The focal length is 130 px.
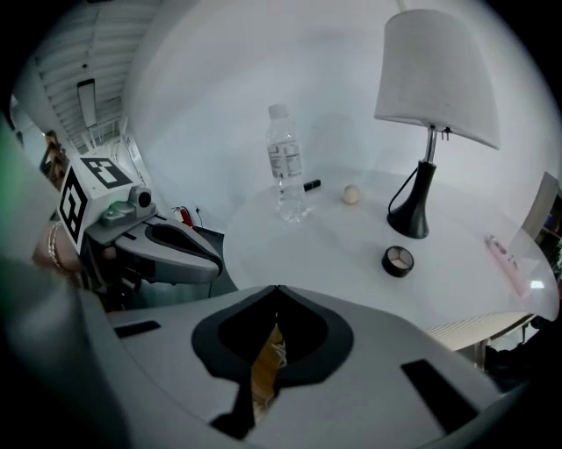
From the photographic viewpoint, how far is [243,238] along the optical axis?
0.963ft

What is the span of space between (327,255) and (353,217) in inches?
5.15

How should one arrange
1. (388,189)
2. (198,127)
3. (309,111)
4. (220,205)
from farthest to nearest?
1. (220,205)
2. (198,127)
3. (309,111)
4. (388,189)

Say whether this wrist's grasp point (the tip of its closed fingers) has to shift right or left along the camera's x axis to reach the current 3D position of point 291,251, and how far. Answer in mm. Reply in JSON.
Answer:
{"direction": "right", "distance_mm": 29}

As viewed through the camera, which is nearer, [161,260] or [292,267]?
[161,260]

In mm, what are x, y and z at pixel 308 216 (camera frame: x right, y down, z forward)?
(69, -14, 317)

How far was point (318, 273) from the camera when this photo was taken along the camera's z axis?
0.195 m

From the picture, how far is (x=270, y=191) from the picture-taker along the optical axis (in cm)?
48.0

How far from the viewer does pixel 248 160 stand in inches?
29.54

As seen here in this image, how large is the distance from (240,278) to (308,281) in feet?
0.369

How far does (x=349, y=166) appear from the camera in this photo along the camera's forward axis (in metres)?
0.525

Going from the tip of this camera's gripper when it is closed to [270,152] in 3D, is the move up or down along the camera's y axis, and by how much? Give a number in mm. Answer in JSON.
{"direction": "up", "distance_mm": 177}

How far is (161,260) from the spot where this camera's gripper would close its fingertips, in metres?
0.099

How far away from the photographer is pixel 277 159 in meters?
0.220

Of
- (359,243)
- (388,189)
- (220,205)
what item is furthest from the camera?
(220,205)

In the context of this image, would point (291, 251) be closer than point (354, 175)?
Yes

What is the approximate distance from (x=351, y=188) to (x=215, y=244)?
161.8cm

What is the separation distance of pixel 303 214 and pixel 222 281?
1.190m

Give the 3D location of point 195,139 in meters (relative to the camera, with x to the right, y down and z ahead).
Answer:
(-0.655, -0.636, 0.831)

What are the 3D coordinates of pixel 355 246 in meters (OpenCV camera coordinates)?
(0.135, 0.045, 0.219)

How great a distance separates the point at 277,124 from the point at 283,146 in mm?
41

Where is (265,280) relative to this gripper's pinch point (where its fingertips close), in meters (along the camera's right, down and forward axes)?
(-0.016, 0.040, 0.093)

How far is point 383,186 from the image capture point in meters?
0.378

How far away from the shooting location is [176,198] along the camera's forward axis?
5.335ft

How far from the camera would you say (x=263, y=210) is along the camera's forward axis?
0.377 meters

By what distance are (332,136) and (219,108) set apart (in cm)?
66.8

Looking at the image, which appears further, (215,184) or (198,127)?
(215,184)
